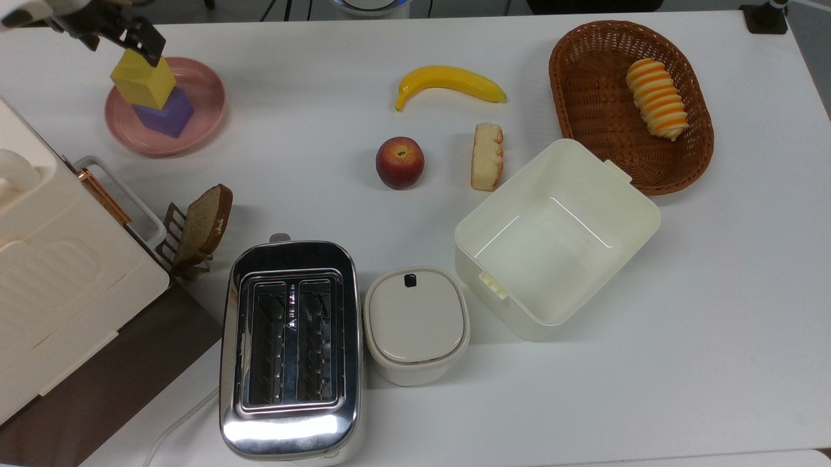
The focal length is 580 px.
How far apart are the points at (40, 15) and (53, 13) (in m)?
0.013
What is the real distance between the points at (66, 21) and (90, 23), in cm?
2.5
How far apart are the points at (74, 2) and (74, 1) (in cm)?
0.1
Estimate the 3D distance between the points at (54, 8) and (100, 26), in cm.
7.0
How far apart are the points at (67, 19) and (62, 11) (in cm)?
2.6
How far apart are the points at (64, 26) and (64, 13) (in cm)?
4.5
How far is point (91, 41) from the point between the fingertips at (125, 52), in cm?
4.5
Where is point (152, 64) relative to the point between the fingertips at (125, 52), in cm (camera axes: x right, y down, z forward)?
4.3, 2.1, -1.0
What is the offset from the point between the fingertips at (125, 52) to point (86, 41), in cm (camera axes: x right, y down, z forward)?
-4.2, -0.8, -2.5
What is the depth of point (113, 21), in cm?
72.6
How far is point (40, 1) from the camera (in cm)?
63.1
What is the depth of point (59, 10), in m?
0.650
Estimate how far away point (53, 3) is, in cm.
63.8
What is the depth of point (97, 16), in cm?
69.9
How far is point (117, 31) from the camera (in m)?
0.740
